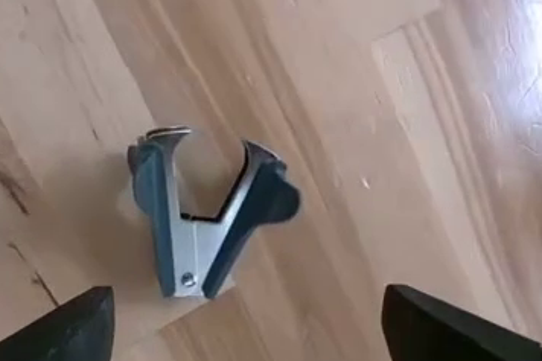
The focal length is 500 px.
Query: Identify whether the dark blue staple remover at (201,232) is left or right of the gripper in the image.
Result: left
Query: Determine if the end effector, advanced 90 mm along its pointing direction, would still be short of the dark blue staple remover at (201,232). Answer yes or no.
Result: no
